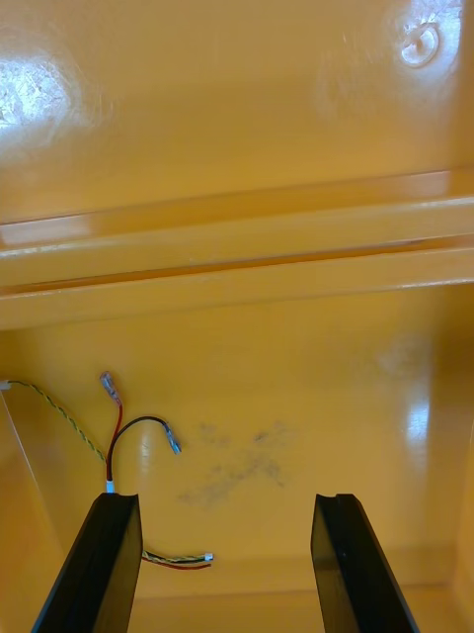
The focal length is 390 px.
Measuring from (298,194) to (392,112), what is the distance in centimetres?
5.9

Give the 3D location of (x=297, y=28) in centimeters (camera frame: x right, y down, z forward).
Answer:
(3.1, -12.9, 17.3)

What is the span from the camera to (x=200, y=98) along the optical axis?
0.603 ft

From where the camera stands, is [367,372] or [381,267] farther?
[367,372]

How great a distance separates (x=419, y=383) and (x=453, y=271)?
11.4cm

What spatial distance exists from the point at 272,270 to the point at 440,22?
0.14 m

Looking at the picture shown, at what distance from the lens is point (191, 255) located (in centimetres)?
14.7

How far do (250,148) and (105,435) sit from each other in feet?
0.64

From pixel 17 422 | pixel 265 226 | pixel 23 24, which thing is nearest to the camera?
pixel 265 226

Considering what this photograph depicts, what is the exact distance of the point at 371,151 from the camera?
19.2 centimetres

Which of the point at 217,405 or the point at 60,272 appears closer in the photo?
the point at 60,272

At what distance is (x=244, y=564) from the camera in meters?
0.30

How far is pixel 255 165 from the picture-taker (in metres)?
0.20

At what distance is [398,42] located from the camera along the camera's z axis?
0.573 feet

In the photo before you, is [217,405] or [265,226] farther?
[217,405]

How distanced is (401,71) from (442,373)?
0.17 m

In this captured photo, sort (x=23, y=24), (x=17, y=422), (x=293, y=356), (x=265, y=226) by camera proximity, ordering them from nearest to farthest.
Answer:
(x=265, y=226)
(x=23, y=24)
(x=293, y=356)
(x=17, y=422)

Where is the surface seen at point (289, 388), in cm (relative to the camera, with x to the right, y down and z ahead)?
(3.8, 4.4, 24.1)

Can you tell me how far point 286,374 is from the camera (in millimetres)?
238

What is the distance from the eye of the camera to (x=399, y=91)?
182mm

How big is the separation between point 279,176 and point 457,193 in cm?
8.3

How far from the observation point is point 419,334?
0.747 feet

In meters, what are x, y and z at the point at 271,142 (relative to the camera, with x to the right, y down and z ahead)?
(0.021, -0.085, 0.190)
